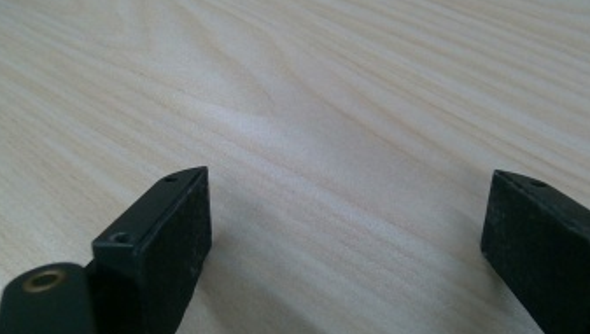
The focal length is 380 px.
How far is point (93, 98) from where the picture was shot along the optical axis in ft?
0.435

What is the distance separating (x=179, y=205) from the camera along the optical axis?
0.074 m

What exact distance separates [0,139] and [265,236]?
93 millimetres

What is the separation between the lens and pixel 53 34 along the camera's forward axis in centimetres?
14.9

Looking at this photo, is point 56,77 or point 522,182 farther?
point 56,77

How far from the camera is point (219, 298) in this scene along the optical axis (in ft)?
0.328

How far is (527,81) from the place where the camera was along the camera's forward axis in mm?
131

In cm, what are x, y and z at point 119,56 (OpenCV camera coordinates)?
(-6.4, -4.1, 14.2)

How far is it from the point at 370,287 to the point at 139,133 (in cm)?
8.6

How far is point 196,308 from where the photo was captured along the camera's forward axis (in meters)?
0.099

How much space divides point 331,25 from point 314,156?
0.196 feet

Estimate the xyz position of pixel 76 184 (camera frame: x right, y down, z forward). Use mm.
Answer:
(-66, 5, 117)

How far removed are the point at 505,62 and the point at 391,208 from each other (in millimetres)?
75

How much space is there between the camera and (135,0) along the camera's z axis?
0.157m

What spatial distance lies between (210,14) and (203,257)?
0.326ft

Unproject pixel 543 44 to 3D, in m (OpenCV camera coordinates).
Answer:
(0.094, -0.047, 0.139)

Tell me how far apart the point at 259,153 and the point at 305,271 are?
40 mm

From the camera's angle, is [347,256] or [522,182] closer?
[522,182]

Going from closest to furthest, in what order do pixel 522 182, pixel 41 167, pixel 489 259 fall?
pixel 522 182 < pixel 489 259 < pixel 41 167

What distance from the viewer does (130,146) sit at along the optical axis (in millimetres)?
123

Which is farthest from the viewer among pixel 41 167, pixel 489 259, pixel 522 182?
pixel 41 167

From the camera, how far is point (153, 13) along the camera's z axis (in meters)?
0.153
